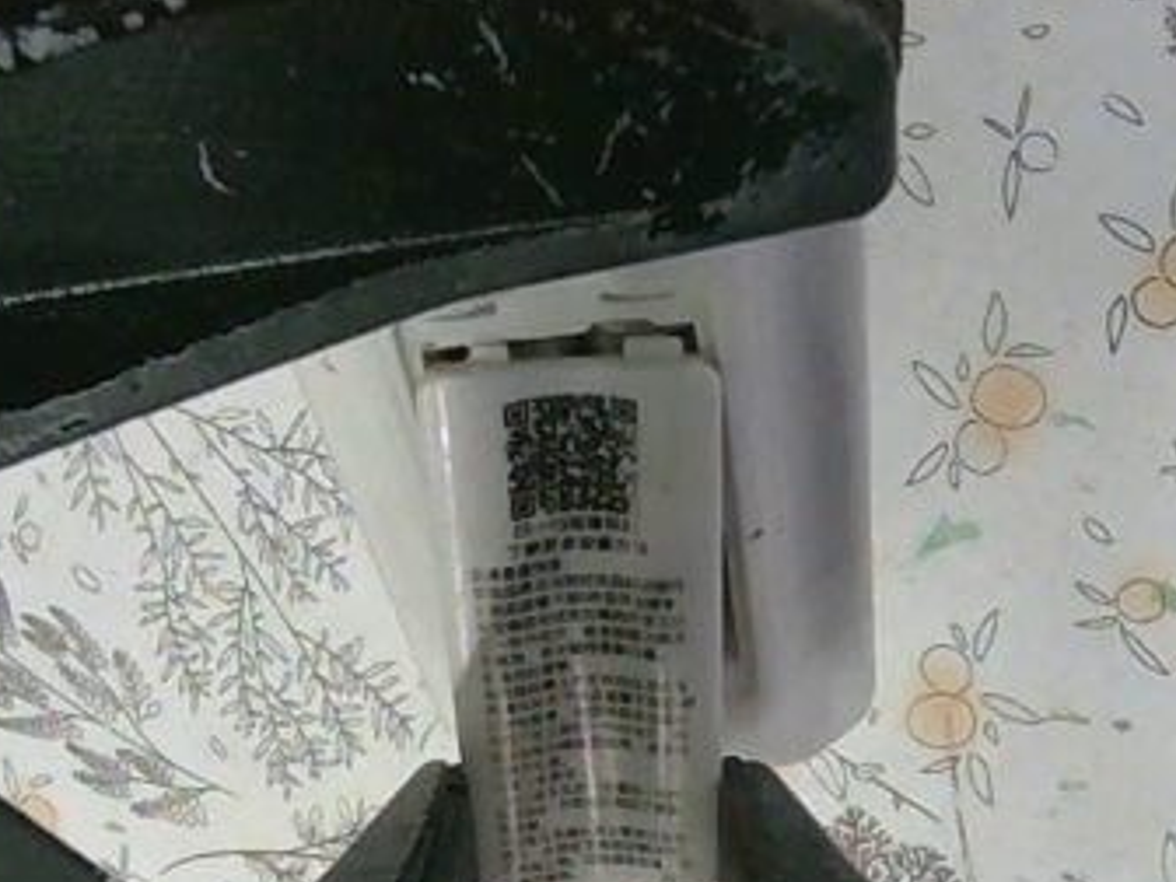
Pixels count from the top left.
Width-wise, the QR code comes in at 1.0 cm.
